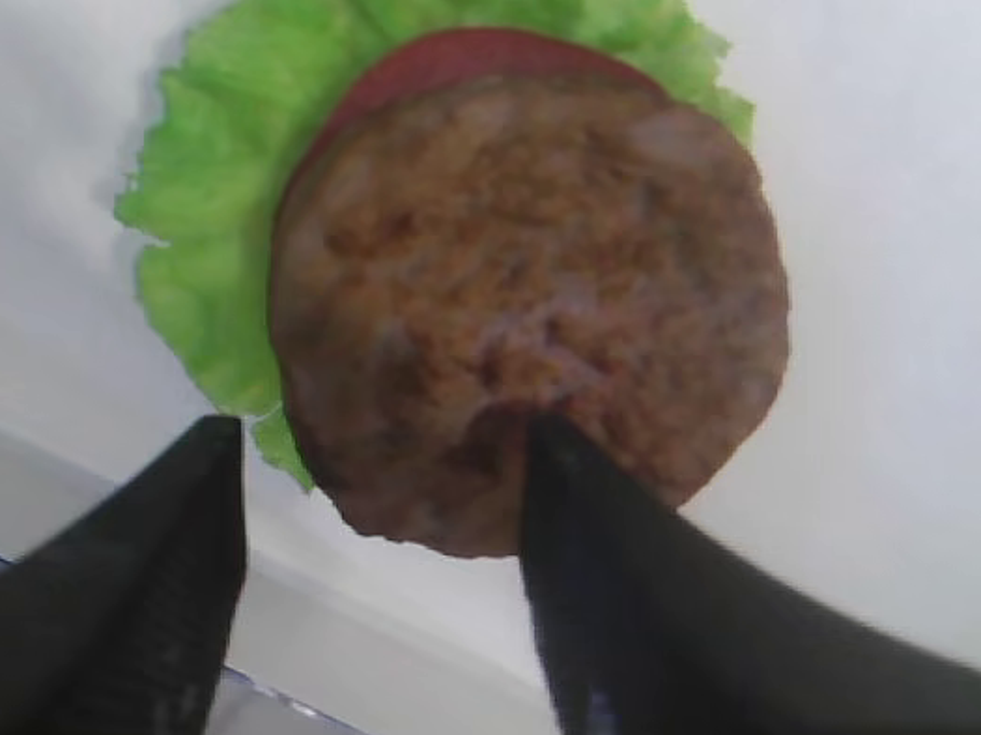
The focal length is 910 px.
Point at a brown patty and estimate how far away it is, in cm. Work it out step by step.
Position in the image: (509, 249)
Edge pixels: (283, 372), (775, 244)
Size in the image = √((775 - 283)² + (372 - 244)²) = 508 px
Physical size ≈ 8.7 cm
Distance = focal length × physical size / size in the image = 910 × 8.7 / 508 = 15.6 cm
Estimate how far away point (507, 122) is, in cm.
14.7
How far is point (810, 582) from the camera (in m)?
0.206
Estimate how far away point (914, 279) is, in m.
0.188
